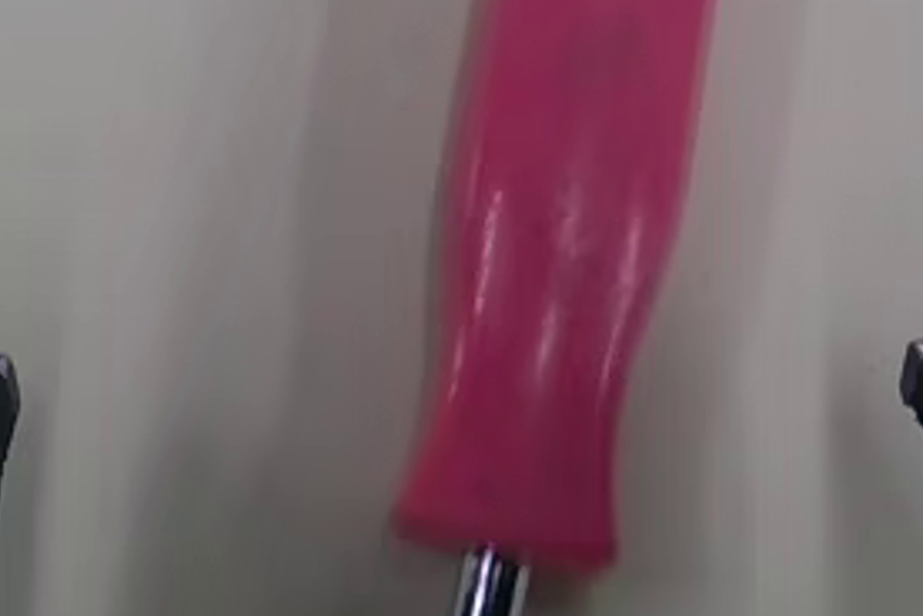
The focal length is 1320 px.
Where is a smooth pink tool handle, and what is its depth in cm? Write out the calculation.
Position in the image: (570, 162)
Edge pixels: (466, 80), (693, 121)
Size in the image = √((693 - 466)² + (121 - 80)²) = 231 px
Actual size ≈ 1.9 cm
Distance = focal length · actual size / size in the image = 1320 · 1.9 / 231 = 10.9 cm
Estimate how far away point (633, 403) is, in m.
0.112
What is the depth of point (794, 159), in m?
0.119
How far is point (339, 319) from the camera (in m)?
0.114
